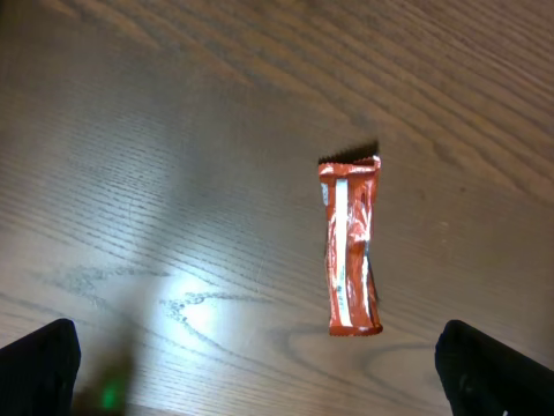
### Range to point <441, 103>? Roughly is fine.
~325 mm

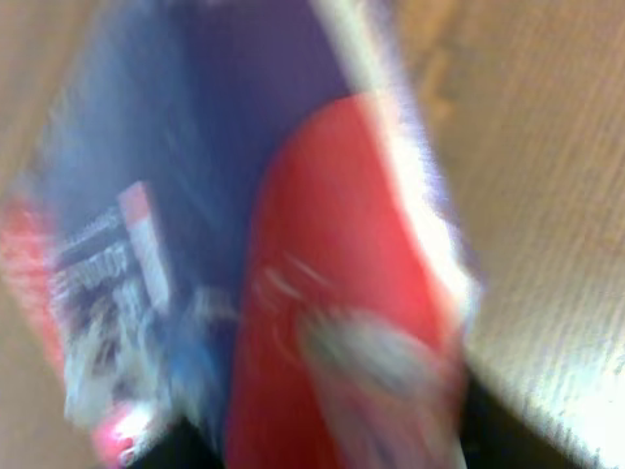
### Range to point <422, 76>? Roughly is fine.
~189 mm

